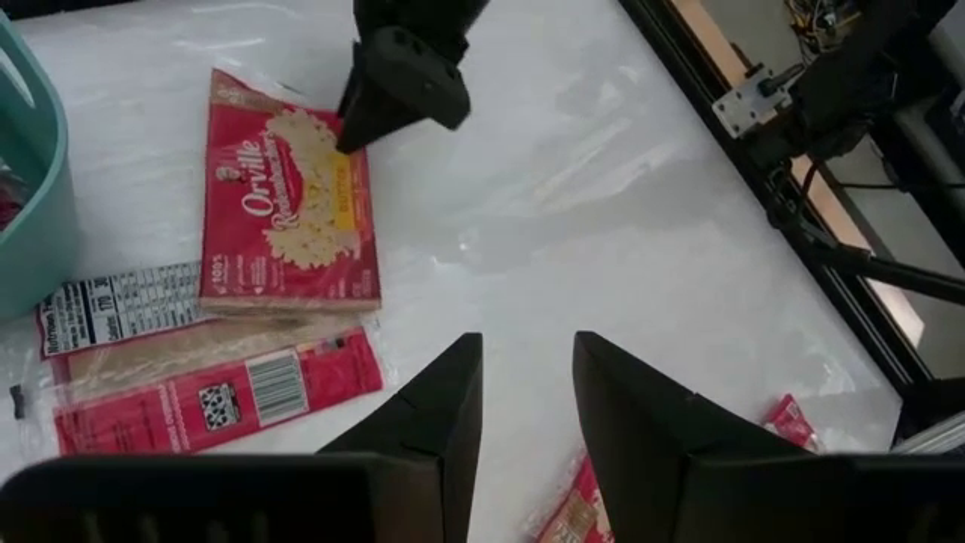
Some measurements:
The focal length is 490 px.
What gripper opening do I need for the packet at <290, 263>? Use mm. Leave out the unit. Answer: 98
If I'm looking through this camera, how far away is the packet at <290, 263>? Use mm. Leave out the unit. Answer: 296
